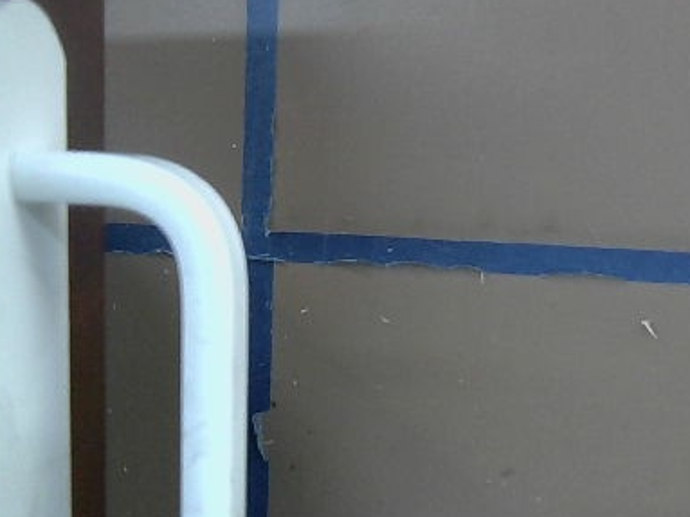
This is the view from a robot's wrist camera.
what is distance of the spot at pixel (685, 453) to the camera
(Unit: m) 0.253
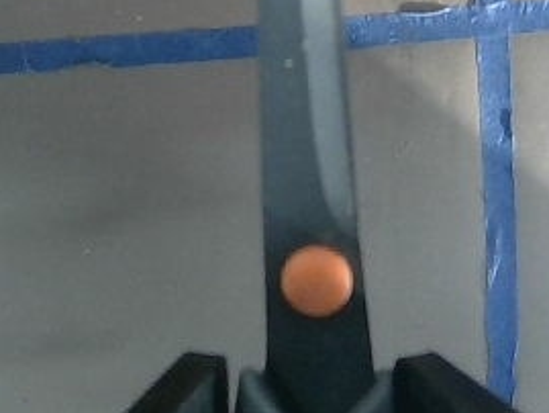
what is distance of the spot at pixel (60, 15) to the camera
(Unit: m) 0.293
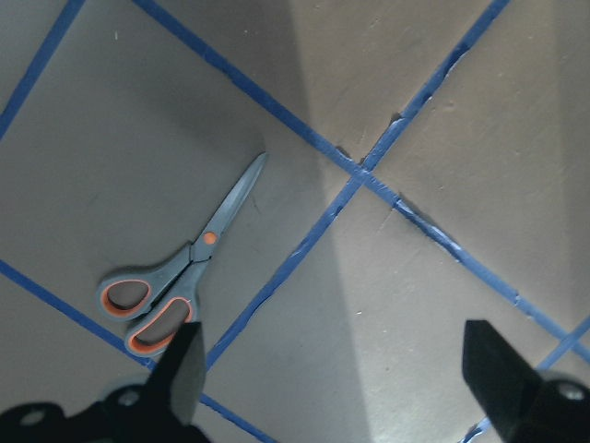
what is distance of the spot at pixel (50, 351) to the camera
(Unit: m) 0.366
